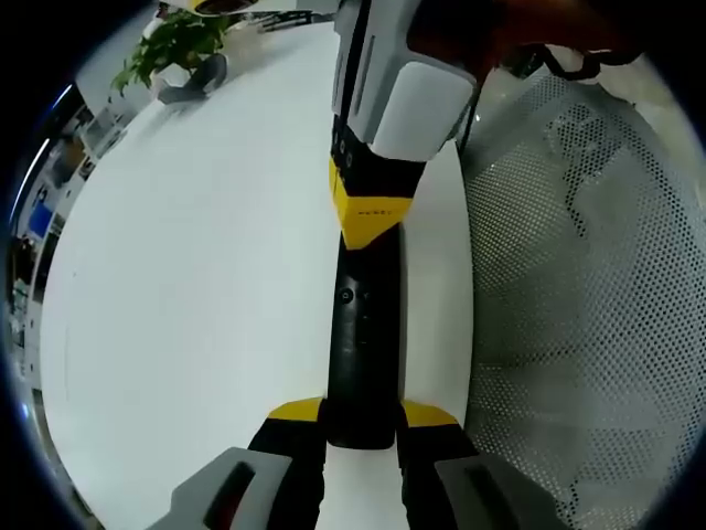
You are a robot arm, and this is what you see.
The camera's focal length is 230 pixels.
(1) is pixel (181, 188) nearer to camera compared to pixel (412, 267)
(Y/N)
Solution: N.
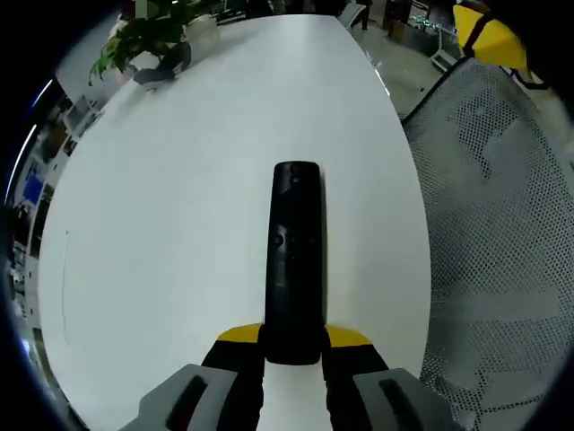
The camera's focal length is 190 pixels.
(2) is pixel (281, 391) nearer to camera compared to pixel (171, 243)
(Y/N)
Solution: Y.
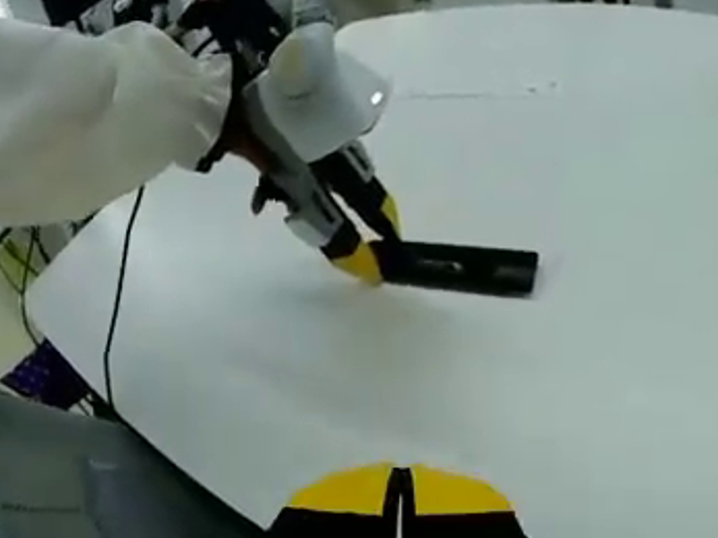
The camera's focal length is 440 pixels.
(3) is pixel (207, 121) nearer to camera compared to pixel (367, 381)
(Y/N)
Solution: Y.
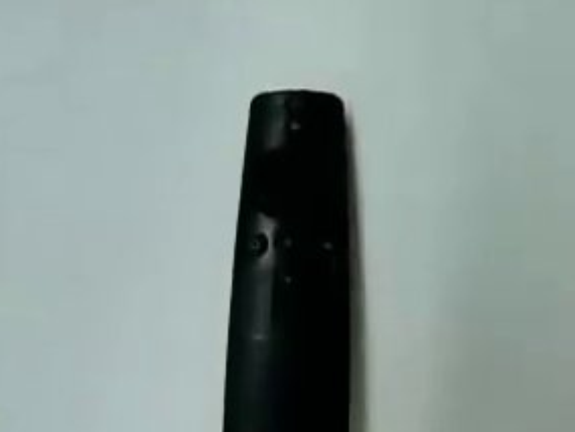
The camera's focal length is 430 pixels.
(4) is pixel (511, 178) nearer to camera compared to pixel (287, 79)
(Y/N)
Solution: Y.
